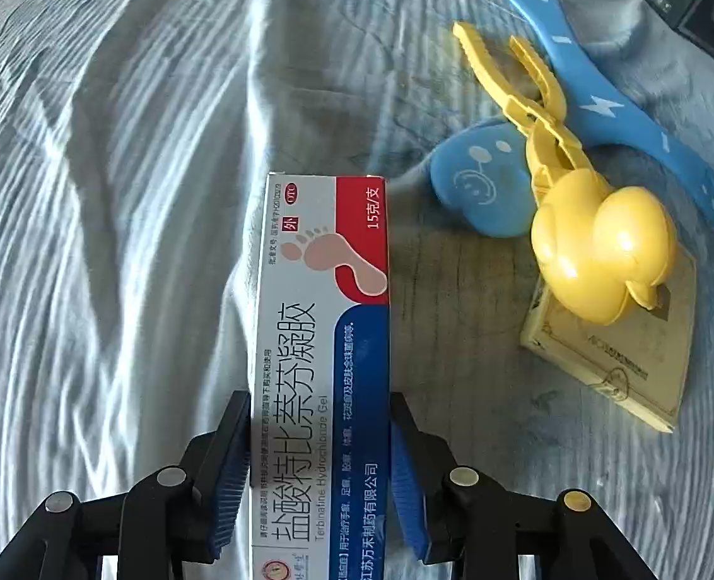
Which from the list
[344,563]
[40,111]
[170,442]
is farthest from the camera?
[40,111]

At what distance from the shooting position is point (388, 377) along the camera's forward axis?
0.107 m

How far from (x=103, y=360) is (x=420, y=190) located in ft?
0.469

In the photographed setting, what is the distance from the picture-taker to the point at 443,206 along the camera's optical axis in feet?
0.511

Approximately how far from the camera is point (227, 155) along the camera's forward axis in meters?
0.155

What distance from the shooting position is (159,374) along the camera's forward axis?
12.4cm

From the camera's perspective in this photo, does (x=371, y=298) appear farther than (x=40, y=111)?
No

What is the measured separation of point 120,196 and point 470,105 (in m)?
0.174

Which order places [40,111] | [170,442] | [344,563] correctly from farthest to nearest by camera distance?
[40,111], [170,442], [344,563]

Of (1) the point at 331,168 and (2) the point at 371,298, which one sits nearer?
(2) the point at 371,298

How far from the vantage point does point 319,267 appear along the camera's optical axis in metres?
0.112

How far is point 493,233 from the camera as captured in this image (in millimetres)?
144

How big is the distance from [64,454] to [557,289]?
0.193m

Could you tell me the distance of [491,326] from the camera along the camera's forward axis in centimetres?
14.4

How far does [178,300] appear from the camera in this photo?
133mm

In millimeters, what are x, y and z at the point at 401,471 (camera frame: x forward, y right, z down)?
(91, 12, 46)

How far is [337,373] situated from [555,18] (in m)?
0.279

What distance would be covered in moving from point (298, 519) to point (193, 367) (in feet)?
0.215

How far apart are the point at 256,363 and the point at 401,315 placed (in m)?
0.058

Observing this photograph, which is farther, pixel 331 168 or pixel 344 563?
pixel 331 168

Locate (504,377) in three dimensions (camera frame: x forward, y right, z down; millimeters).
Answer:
(138, 57, 33)

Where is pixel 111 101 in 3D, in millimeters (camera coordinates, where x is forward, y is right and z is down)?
(161, -128, -103)

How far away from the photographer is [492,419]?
13.3 cm
